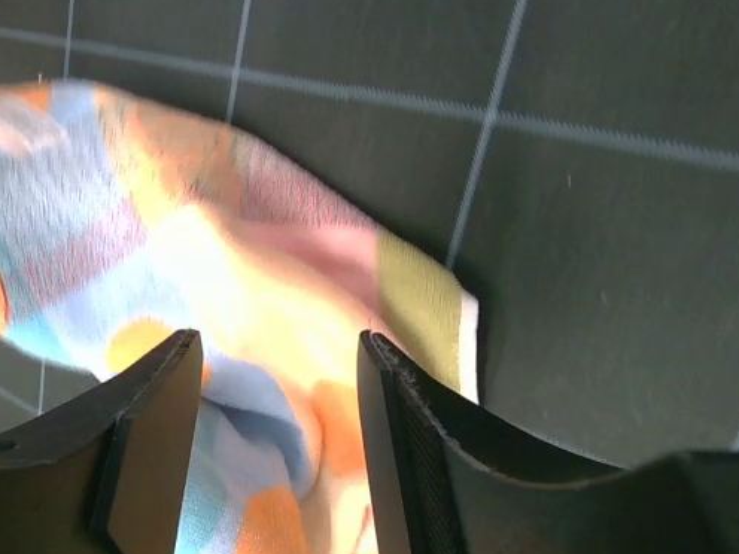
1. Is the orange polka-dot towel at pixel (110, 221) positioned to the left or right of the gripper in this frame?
left
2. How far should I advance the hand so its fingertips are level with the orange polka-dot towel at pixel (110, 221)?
3.1 inches
